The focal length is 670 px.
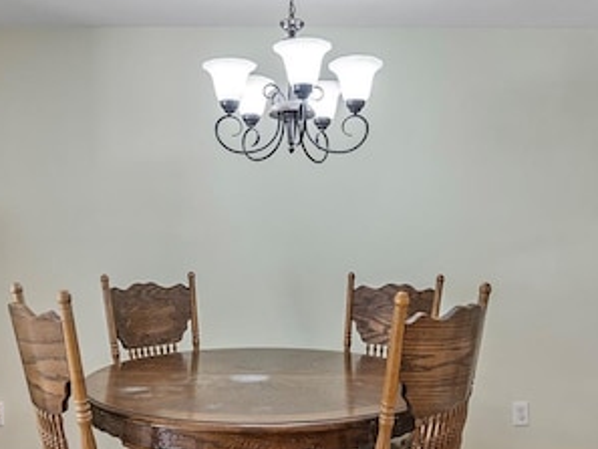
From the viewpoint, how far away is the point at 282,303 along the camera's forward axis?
3.44m

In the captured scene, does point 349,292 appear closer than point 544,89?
Yes

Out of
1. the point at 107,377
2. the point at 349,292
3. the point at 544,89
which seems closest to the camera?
the point at 107,377

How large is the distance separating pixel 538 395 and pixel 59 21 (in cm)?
311

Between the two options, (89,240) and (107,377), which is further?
(89,240)

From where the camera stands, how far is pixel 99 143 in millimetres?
3484

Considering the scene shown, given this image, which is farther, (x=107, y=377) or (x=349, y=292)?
(x=349, y=292)

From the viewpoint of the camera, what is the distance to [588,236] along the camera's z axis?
11.5 ft

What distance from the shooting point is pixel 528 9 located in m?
3.22

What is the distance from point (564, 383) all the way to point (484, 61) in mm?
1731

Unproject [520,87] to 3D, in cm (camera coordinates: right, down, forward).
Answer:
(115, -71, 352)

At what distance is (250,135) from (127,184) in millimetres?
687

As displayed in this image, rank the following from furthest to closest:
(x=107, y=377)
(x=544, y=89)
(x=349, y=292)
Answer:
(x=544, y=89)
(x=349, y=292)
(x=107, y=377)

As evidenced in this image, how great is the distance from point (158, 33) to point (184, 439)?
7.81 ft

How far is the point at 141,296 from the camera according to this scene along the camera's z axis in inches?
114

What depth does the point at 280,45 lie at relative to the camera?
2.04m

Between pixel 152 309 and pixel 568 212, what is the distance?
2181 mm

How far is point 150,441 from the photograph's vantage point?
5.82 ft

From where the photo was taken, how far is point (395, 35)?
3.50m

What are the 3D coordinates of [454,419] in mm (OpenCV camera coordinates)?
(414, 524, 1768)

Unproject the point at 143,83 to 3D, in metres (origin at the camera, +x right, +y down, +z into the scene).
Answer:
(-0.80, -0.73, 3.49)

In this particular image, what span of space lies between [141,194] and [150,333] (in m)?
0.89

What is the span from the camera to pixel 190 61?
3494 millimetres
